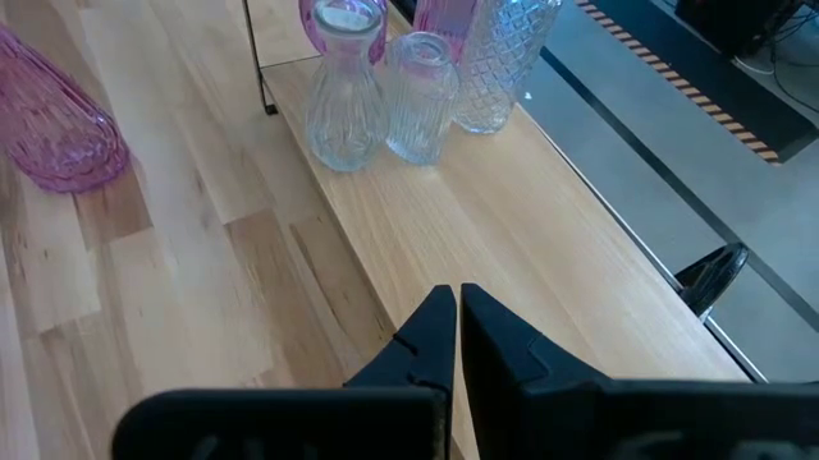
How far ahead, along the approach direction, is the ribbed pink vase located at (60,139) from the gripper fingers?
7.5 in.
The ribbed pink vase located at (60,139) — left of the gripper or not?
Yes.
